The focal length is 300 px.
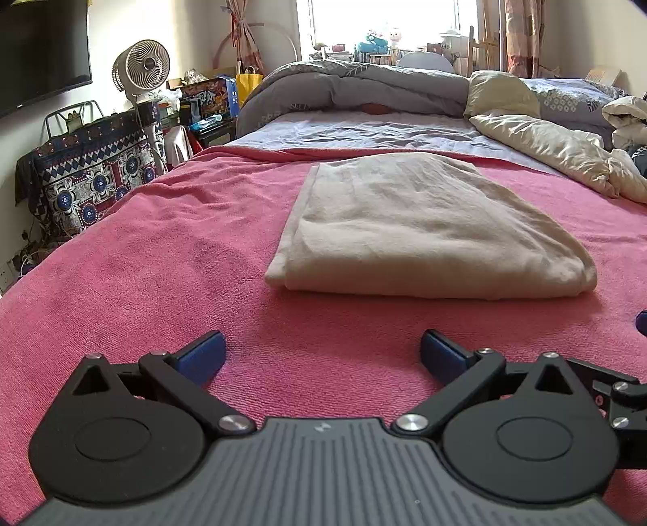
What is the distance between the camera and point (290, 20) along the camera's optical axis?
69.66 inches

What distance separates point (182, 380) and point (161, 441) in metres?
0.036

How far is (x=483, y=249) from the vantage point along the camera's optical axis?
16.1 centimetres

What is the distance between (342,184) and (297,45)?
7.659ft

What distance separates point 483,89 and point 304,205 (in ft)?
2.888

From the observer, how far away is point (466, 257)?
156 mm

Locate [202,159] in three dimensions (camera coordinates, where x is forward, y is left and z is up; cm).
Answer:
(44.7, 20.3, 17.2)

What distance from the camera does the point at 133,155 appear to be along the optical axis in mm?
1099

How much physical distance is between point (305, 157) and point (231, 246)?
0.240m

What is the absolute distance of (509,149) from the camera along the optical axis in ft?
1.780

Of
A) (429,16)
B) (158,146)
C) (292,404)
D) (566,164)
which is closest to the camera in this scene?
(292,404)

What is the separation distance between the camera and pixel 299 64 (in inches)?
33.91

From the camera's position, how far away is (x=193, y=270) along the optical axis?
196 mm

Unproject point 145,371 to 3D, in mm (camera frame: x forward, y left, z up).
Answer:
(78, 56, -33)

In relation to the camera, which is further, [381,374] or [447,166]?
[447,166]

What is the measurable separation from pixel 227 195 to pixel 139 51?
118.4cm

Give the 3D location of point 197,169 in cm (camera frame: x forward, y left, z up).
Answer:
(40.9, 19.2, 14.1)

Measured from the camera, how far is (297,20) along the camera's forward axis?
5.792 ft

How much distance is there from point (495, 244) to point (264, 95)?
0.944m

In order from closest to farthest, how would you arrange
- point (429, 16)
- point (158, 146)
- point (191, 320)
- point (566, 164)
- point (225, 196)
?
1. point (191, 320)
2. point (225, 196)
3. point (566, 164)
4. point (158, 146)
5. point (429, 16)

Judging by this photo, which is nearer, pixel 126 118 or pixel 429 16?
pixel 126 118

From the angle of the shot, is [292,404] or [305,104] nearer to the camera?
[292,404]

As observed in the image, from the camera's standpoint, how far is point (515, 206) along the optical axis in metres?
0.206
